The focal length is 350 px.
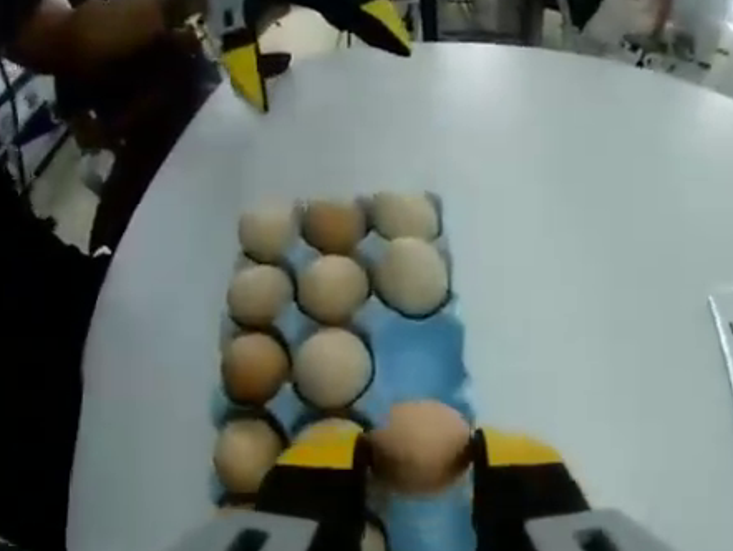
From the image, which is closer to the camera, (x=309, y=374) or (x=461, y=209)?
(x=309, y=374)

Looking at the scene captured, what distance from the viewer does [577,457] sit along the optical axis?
6.07 inches

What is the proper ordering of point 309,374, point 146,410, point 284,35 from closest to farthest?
point 309,374, point 146,410, point 284,35

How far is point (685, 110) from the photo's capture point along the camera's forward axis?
319mm

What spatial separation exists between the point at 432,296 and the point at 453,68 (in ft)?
1.20

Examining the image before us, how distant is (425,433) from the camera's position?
102 mm

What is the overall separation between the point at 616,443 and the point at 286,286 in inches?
8.76

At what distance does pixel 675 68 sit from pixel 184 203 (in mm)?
2493

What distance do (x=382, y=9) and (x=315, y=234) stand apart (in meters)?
0.15

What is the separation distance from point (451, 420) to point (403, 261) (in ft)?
0.32

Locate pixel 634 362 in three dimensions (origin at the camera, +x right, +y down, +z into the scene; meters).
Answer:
(0.173, 0.060, 0.175)

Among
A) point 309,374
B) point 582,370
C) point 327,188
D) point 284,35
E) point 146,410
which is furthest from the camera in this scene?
point 284,35

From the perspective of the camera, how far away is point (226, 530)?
0.05 m

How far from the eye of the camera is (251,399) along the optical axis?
168 mm

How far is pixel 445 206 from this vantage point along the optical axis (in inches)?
10.43

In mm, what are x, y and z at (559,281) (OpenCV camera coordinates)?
(133, 5, 216)

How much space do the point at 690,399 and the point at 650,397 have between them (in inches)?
1.51

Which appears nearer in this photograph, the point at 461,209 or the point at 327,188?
the point at 461,209

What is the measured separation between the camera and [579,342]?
19.0cm

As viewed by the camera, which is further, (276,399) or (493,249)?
(493,249)

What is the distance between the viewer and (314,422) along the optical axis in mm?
157

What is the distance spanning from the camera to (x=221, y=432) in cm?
15.7

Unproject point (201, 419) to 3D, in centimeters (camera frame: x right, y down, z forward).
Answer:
(-11.5, 9.6, 20.4)
